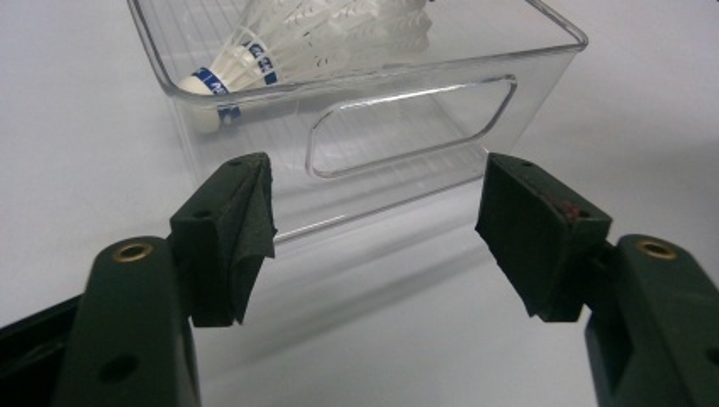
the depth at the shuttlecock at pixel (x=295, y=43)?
171 mm
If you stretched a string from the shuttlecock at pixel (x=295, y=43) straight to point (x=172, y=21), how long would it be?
119 mm
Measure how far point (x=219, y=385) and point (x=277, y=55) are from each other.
137 mm
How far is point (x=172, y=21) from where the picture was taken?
235 mm
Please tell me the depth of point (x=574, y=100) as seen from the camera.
266 mm
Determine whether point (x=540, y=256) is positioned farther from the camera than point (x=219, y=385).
Nope
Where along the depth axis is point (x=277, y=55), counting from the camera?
168 mm
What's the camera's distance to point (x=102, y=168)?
158 mm
